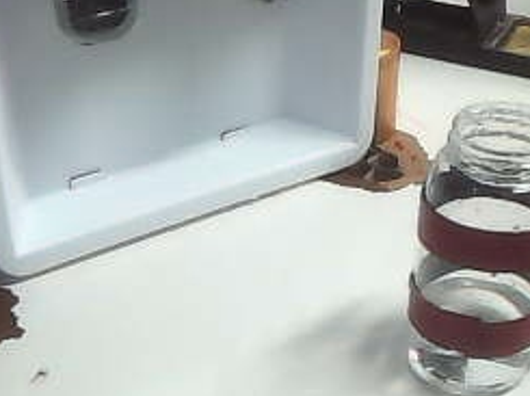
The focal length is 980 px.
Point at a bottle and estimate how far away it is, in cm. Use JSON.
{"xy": [496, 202], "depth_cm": 40.3}
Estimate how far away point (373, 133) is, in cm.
65.6
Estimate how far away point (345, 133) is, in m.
0.62
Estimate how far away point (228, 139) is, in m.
0.61
